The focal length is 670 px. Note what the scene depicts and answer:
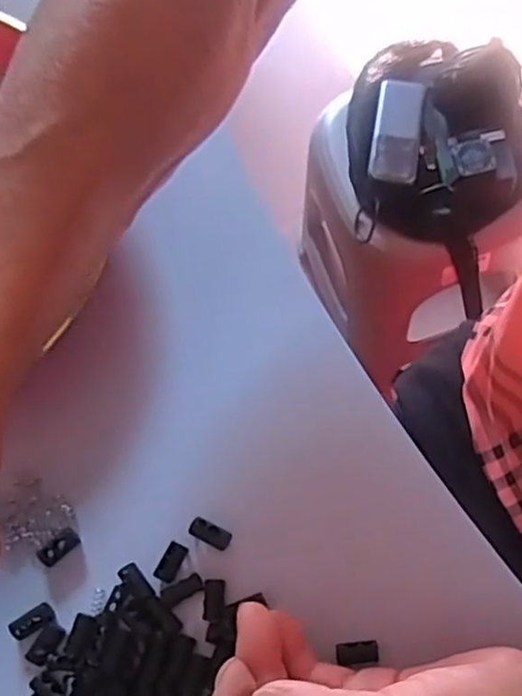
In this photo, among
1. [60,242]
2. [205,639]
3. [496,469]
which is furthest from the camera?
[496,469]

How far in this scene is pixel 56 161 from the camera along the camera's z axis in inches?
9.63

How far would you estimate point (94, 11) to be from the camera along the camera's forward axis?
0.821ft

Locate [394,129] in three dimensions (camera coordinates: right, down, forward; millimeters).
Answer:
(154, -236, 804)

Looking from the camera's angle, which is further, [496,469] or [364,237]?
[364,237]

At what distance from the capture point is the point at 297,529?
307 millimetres

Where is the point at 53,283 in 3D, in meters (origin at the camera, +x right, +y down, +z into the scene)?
(-0.068, -0.019, 0.242)

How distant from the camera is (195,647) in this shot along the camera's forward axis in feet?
0.912

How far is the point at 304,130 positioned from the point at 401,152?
307 millimetres

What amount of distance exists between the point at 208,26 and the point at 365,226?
1.877ft

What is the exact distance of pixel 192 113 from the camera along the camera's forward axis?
0.274 metres

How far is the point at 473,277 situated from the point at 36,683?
28.16 inches

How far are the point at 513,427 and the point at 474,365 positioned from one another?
0.163 ft

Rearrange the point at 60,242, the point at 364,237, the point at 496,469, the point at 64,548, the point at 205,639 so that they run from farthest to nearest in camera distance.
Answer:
1. the point at 364,237
2. the point at 496,469
3. the point at 64,548
4. the point at 205,639
5. the point at 60,242

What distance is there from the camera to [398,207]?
79.2 cm

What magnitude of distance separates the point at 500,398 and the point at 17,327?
282mm

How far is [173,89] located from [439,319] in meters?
0.753

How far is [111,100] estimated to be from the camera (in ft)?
0.828

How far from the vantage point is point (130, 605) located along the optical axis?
11.31 inches

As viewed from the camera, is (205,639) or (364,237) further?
(364,237)

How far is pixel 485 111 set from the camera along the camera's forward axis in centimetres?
81.0

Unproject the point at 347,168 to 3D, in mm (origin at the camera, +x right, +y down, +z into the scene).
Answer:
(109, -206, 857)

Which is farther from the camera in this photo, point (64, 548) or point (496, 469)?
point (496, 469)
